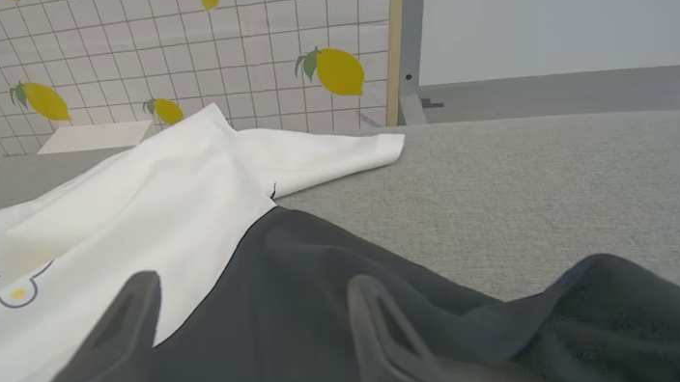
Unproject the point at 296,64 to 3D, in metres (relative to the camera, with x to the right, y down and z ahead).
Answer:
(-0.074, -0.208, 0.813)

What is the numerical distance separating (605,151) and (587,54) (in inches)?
28.94

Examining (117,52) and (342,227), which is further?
(117,52)

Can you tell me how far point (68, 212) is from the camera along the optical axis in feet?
0.815

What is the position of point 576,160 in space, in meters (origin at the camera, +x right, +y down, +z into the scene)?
(0.147, -0.018, 0.343)

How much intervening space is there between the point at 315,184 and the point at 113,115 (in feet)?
2.290

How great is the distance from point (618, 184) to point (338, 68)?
55.7cm

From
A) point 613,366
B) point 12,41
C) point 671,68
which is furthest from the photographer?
point 671,68

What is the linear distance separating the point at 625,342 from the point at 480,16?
850 mm

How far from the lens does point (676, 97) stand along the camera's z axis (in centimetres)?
104.5

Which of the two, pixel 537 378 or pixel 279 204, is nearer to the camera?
pixel 537 378

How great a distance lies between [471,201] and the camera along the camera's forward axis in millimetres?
307

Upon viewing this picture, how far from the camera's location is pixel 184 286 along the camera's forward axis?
24.0 centimetres

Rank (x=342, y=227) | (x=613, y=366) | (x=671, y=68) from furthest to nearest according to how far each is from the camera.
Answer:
(x=671, y=68)
(x=342, y=227)
(x=613, y=366)

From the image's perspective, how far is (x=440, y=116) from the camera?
1.063 meters

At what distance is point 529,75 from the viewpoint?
102.1cm

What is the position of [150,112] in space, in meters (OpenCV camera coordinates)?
(-0.352, -0.151, 0.862)

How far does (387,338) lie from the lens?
91 millimetres

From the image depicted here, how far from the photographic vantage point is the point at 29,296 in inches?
8.52

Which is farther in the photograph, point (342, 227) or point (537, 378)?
point (342, 227)

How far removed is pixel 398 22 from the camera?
2.560 ft

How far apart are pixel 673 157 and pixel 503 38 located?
68.5 centimetres

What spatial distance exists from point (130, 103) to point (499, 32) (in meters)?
0.686
